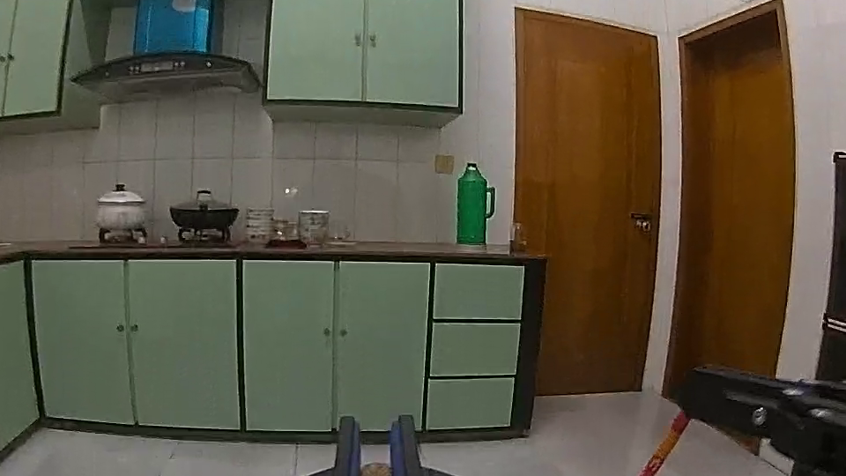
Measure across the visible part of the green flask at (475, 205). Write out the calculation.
Actual size ≈ 30.6 cm
Edges: (474, 244), (477, 168)
Size in the image = √((477 − 474)² + (244 − 168)²) = 76 px
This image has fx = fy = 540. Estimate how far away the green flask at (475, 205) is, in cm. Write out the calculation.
Depth = focal length × actual size ÷ size in the image = 540 × 30.6 ÷ 76 = 217.4 cm
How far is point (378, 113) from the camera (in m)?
2.19
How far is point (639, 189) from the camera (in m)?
2.65
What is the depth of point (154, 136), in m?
2.40
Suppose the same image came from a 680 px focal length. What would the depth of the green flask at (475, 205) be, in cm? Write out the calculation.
Depth = focal length × actual size ÷ size in the image = 680 × 30.6 ÷ 76 = 273.8 cm
